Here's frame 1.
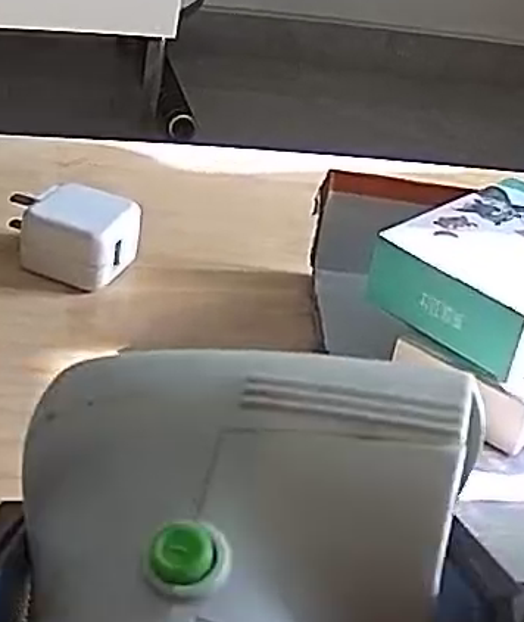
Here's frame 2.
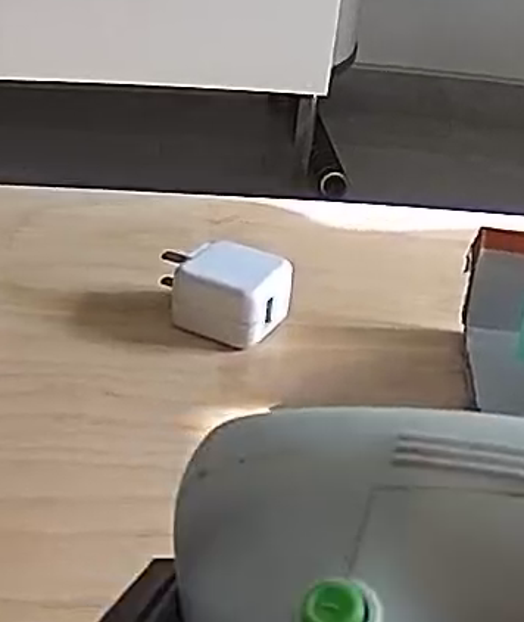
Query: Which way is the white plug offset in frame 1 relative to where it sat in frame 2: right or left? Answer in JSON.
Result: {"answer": "left"}
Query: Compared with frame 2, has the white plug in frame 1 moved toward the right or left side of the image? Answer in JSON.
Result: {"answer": "left"}
